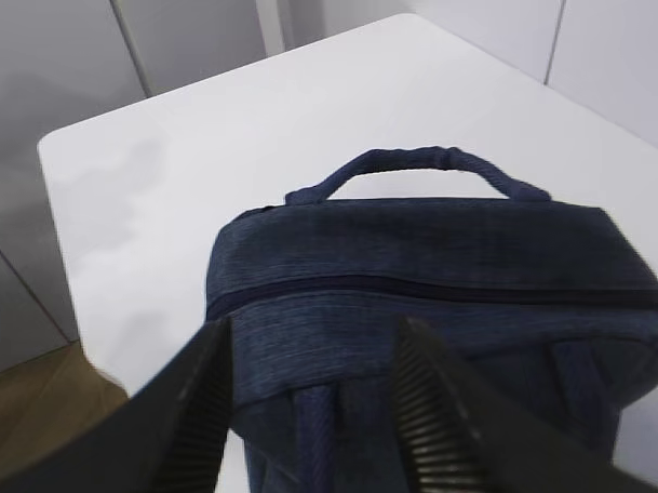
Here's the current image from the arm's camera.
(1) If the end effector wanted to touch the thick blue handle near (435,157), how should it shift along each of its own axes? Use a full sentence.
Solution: Move 0.087 m to the right, 0.021 m down and 0.237 m forward.
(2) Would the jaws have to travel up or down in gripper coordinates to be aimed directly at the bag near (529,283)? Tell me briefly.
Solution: Go down.
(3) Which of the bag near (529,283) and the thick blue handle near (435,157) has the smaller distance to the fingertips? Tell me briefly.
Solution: The bag sits closer.
